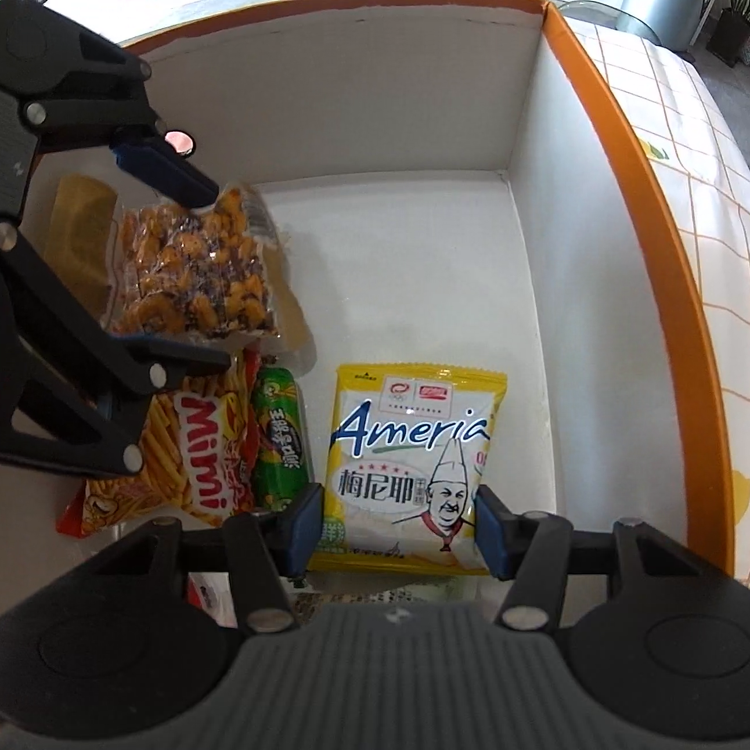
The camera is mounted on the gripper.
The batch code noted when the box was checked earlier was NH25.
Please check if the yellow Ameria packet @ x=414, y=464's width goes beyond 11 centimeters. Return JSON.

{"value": false}

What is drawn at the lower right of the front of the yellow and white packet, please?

A man in a chef's hat

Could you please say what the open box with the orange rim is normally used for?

Holding or storing items

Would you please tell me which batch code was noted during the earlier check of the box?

NH25

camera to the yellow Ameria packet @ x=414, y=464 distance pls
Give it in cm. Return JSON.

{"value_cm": 13.9}

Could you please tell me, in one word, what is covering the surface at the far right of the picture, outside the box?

Tablecloth

